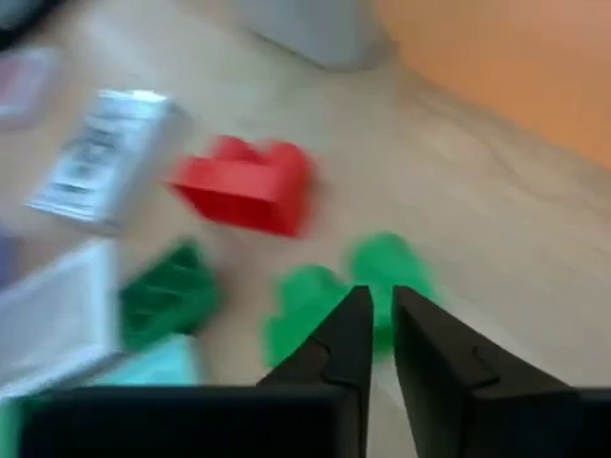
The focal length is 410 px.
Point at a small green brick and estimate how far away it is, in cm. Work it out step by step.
Pixel: (172, 297)
Opposite edges: (122, 335), (209, 270)
Apparent size = sqrt((209 - 122)^2 + (335 - 270)^2) = 109 px
True size ≈ 4.8 cm
Depth = focal length * true size / apparent size = 410 * 4.8 / 109 = 18.1 cm
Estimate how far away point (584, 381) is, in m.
0.14
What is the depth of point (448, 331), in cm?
7.6
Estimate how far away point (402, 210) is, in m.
0.18
